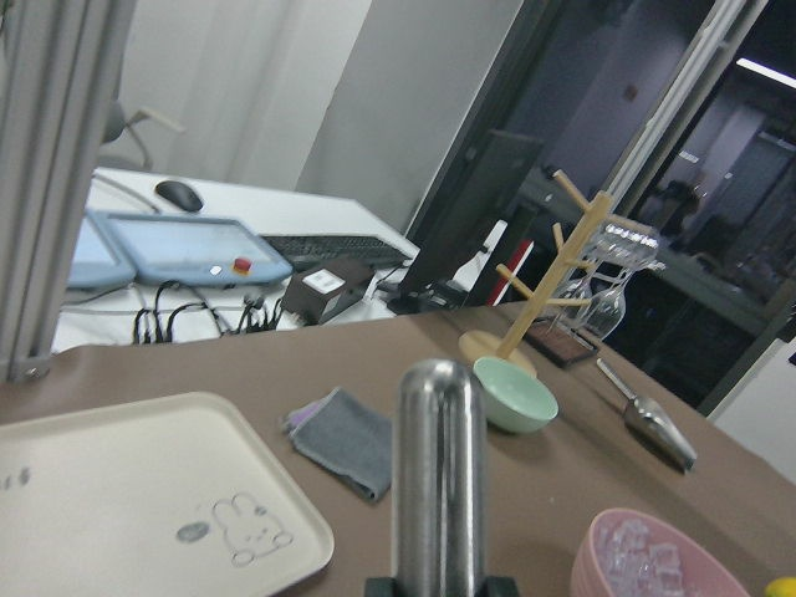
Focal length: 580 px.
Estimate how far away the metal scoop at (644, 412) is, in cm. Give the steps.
Real size: about 5.5 cm
Edges: (632, 430), (654, 400)
Size in pixels = sqrt((654 - 632)^2 + (430 - 400)^2) = 37 px
Distance from the camera = focal length * real size / size in pixels = 580 * 5.5 / 37 = 86.2 cm
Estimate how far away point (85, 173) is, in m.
0.411
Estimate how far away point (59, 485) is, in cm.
39.3
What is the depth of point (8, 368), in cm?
43.5
